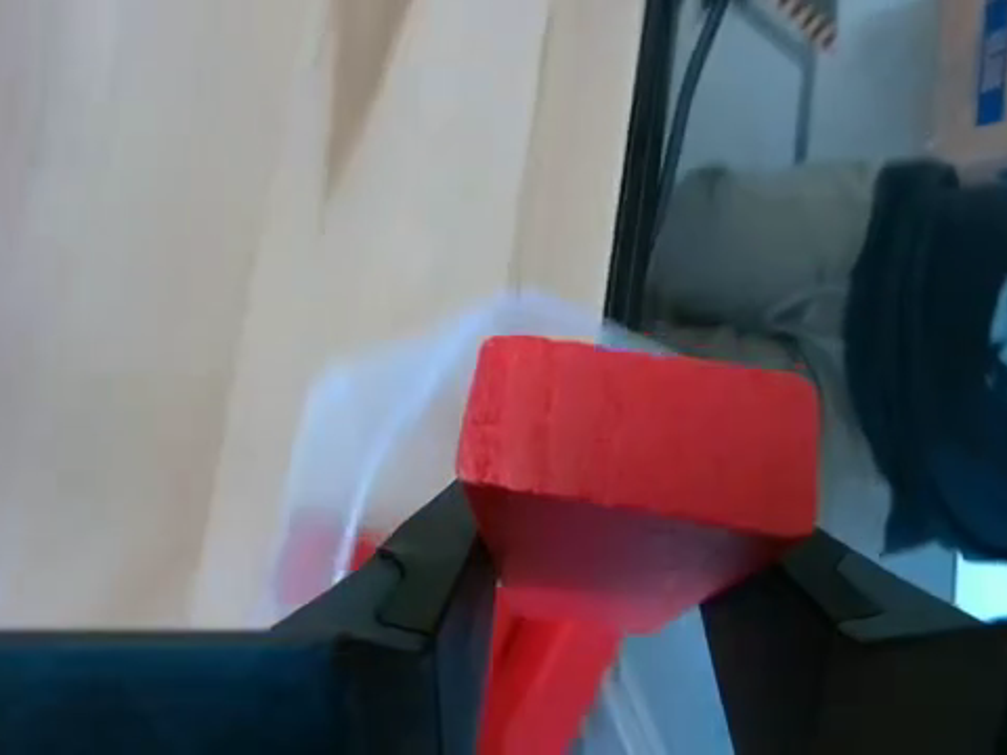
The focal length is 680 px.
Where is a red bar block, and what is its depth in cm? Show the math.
Position in the image: (636, 454)
Endpoints: (458, 468), (814, 515)
Span in the image = sqrt((814 - 458)^2 + (515 - 468)^2) = 359 px
Actual span ≈ 3.1 cm
Distance = focal length * actual span / span in the image = 680 * 3.1 / 359 = 5.9 cm
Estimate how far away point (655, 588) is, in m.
0.088
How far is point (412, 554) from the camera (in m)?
0.073
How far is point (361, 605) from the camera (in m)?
0.063
